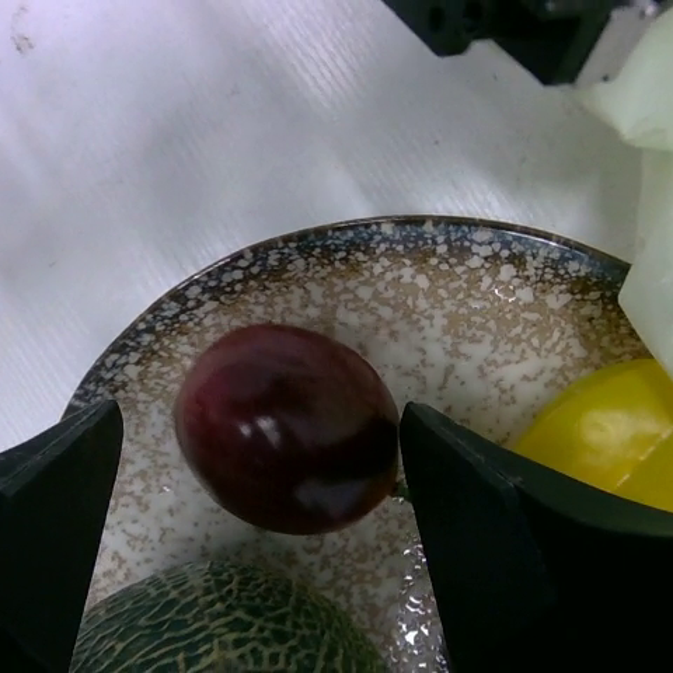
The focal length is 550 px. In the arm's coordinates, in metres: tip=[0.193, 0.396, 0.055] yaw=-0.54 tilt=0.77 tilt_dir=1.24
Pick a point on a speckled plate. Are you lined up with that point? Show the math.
Speckled plate: pixel (474, 316)
Where the gripper would land if lowered straight down: (258, 411)
Offset right in the picture ≈ 0.061 m
Offset up in the picture ≈ 0.023 m
Picture right, in the arm's axes = (cos(yaw), sin(yaw)) = (cos(-0.54), sin(-0.54)) = (0.858, -0.514)
Picture up, in the arm's axes = (-sin(yaw), cos(yaw)) = (0.514, 0.858)
Move = offset right × picture right + offset up × picture up = 0.061 × (0.858, -0.514) + 0.023 × (0.514, 0.858) = (0.064, -0.012) m
New position = tip + move = (0.193, 0.396) + (0.064, -0.012) = (0.257, 0.384) m
Distance to move = √(0.064² + (-0.012)²) = 0.065 m
Lined up (within 0.02 m)? 0.065 ≥ 0.02, so no
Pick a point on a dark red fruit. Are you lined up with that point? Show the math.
Dark red fruit: pixel (288, 446)
Where the gripper would land if lowered straight down: (258, 411)
Offset right in the picture ≈ 0.010 m
Offset up in the picture ≈ -0.007 m
Picture right, in the arm's axes = (cos(yaw), sin(yaw)) = (cos(-0.54), sin(-0.54)) = (0.858, -0.514)
Picture up, in the arm's axes = (-sin(yaw), cos(yaw)) = (0.514, 0.858)
Move = offset right × picture right + offset up × picture up = 0.010 × (0.858, -0.514) + (-0.007) × (0.514, 0.858) = (0.005, -0.011) m
New position = tip + move = (0.193, 0.396) + (0.005, -0.011) = (0.198, 0.385) m
Distance to move = √(0.005² + (-0.011)²) = 0.012 m
Lined up (within 0.02 m)? 0.012 < 0.02, so yes
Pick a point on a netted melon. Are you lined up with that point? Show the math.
Netted melon: pixel (222, 627)
Where the gripper would land if lowered straight down: (258, 411)
Offset right in the picture ≈ -0.003 m
Offset up in the picture ≈ -0.046 m
Picture right, in the arm's axes = (cos(yaw), sin(yaw)) = (cos(-0.54), sin(-0.54)) = (0.858, -0.514)
Picture up, in the arm's axes = (-sin(yaw), cos(yaw)) = (0.514, 0.858)
Move = offset right × picture right + offset up × picture up = -0.003 × (0.858, -0.514) + (-0.046) × (0.514, 0.858) = (-0.026, -0.038) m
New position = tip + move = (0.193, 0.396) + (-0.026, -0.038) = (0.167, 0.358) m
Distance to move = √((-0.026)² + (-0.038)²) = 0.046 m
Lined up (within 0.02 m)? 0.046 ≥ 0.02, so no
